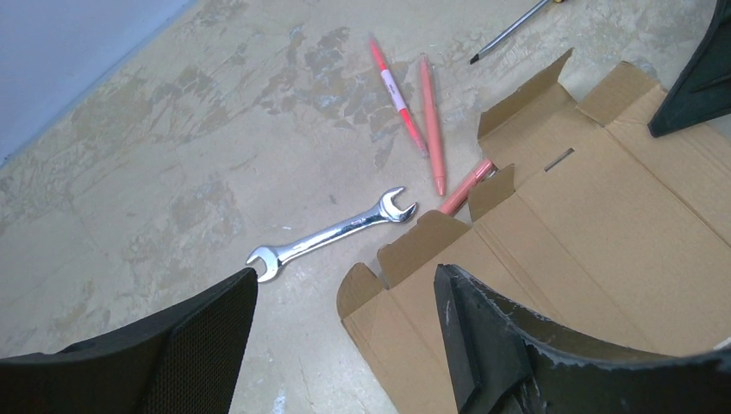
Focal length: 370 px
Quick question: the wrench near (384, 213) or the cardboard near (595, 241), which is farther from the gripper's fingertips?
the cardboard
Taking the wrench near (384, 213) as reference, does the screwdriver near (503, 34) lie to the right or left of it in the picture?
right
Compared to the screwdriver near (503, 34), which way vertically is the wrench near (384, 213) in the image, down or up?
down
